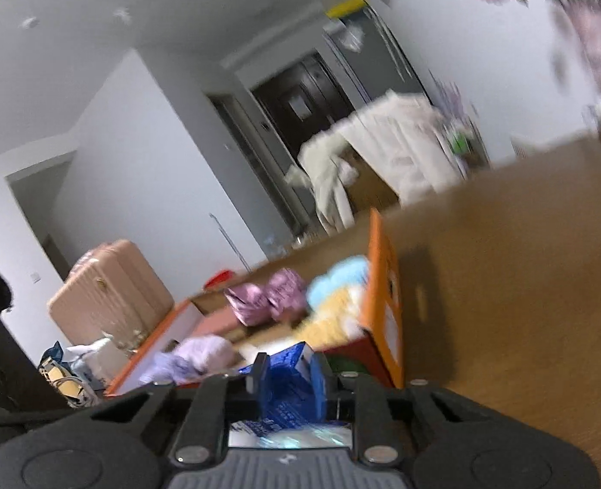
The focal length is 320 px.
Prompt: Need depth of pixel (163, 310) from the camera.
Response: about 68.6cm

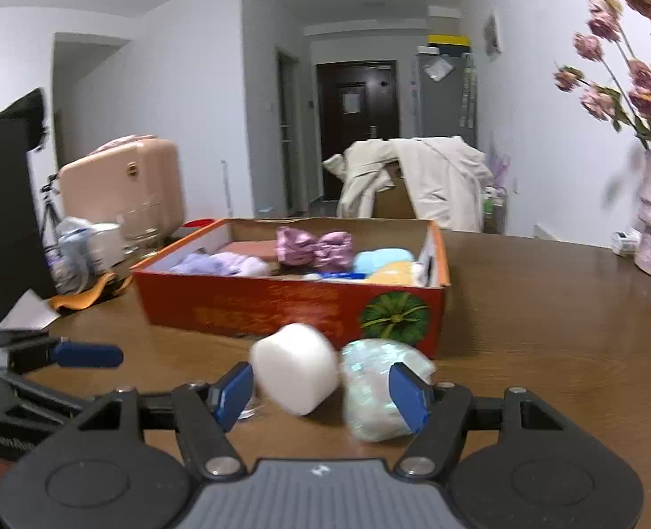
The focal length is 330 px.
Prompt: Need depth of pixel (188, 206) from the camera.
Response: about 303.2cm

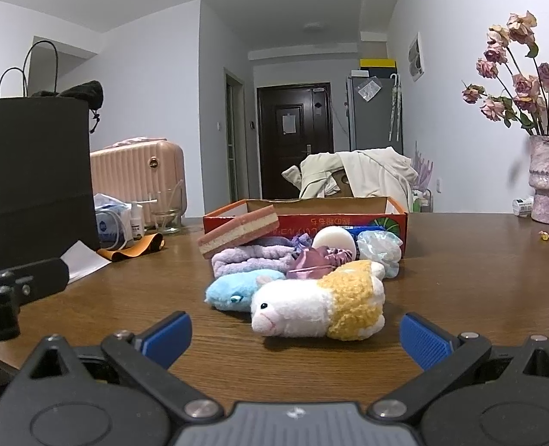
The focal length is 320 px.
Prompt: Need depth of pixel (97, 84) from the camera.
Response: about 56.5cm

